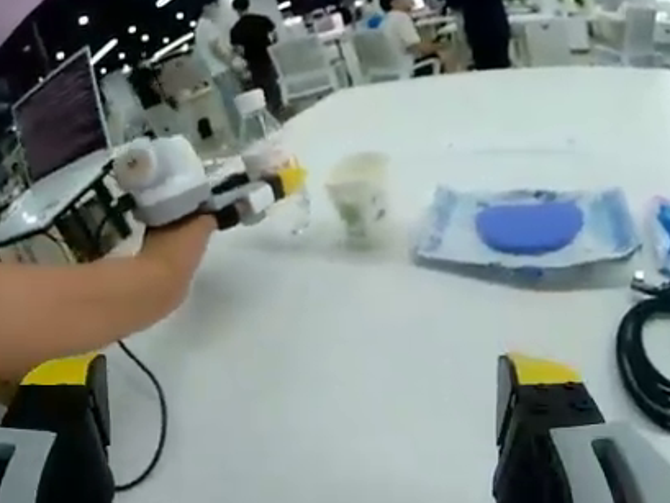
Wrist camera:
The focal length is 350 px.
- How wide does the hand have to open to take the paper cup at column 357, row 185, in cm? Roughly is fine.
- 6 cm.
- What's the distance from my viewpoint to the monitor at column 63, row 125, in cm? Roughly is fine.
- 63 cm.
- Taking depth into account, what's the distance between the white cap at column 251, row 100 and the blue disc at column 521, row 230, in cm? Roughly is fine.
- 30 cm.
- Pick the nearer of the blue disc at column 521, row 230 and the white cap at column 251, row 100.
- The blue disc.
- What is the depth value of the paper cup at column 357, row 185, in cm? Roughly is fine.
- 32 cm.
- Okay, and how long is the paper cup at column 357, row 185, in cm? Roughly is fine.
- 10 cm.
